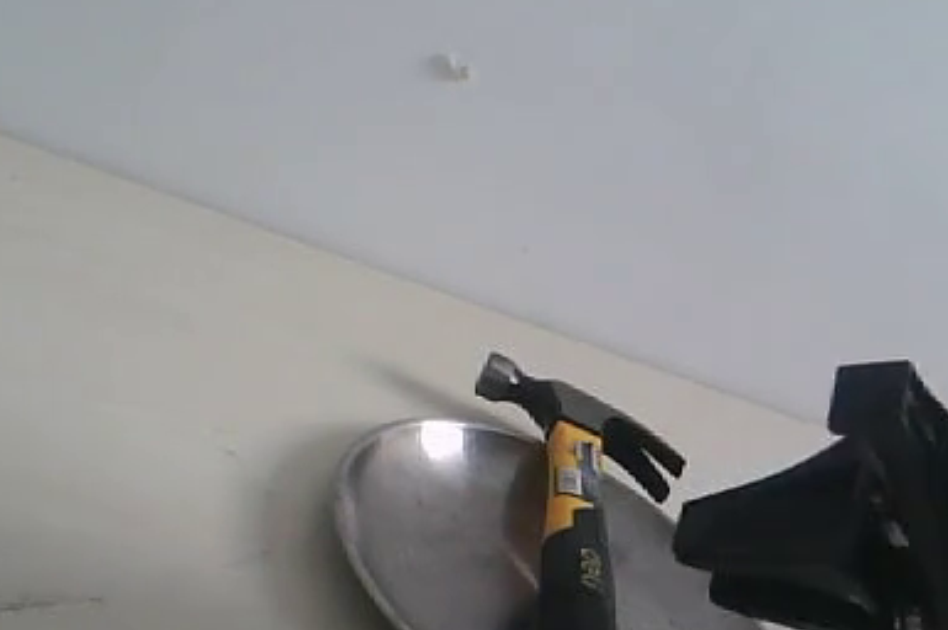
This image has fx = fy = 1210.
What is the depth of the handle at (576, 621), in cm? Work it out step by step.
True size ≈ 2.6 cm
Edge pixels: (538, 626), (614, 618)
Size in the image = √((614 − 538)² + (626 − 618)²) = 76 px
Depth = focal length × true size ÷ size in the image = 1210 × 2.6 ÷ 76 = 41.4 cm
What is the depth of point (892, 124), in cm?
68.7
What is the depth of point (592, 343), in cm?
75.3
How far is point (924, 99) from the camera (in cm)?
68.1
